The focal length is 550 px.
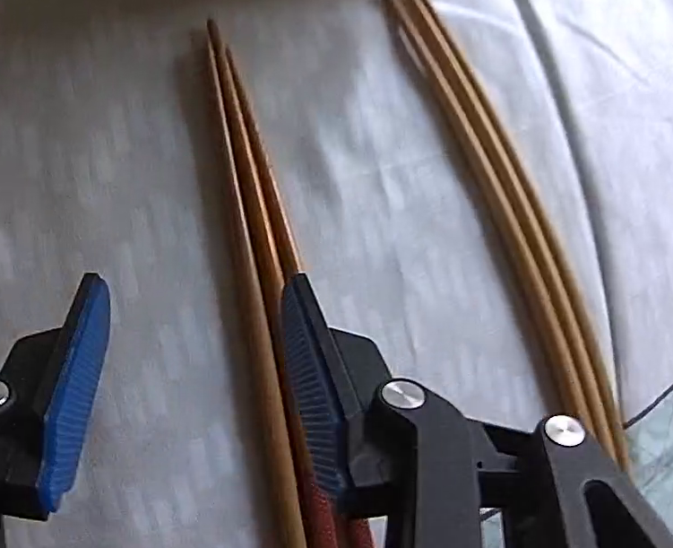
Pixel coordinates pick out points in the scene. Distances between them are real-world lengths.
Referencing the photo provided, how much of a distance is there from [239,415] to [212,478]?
21 millimetres

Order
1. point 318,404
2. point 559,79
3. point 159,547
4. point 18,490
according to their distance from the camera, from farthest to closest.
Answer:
point 559,79 > point 159,547 > point 318,404 > point 18,490

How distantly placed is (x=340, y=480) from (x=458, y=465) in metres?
0.017

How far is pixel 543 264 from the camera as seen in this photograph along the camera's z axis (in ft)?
0.661

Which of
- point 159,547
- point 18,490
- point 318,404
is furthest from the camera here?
point 159,547

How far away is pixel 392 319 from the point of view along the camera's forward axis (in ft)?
0.589

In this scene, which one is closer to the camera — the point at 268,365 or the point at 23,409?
the point at 23,409

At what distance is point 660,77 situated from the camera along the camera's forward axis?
265mm

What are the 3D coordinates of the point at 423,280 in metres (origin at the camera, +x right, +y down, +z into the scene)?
(0.029, 0.003, 0.186)

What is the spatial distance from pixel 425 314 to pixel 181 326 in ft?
0.260

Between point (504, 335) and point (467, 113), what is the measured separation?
84 millimetres

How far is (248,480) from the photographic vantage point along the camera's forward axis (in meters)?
0.156

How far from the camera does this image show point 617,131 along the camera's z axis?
0.238 metres

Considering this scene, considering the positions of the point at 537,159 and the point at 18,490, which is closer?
the point at 18,490

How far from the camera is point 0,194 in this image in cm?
13.9

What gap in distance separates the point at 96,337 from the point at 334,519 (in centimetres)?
9.8

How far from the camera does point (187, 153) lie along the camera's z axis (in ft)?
0.530

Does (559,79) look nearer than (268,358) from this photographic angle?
No

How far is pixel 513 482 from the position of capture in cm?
8.3

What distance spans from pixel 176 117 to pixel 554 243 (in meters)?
0.149

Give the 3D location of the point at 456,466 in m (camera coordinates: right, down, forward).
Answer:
(0.018, 0.028, 0.076)

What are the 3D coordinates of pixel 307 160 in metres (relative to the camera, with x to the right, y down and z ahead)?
(-0.009, -0.037, 0.176)

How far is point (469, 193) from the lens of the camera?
19.8 centimetres
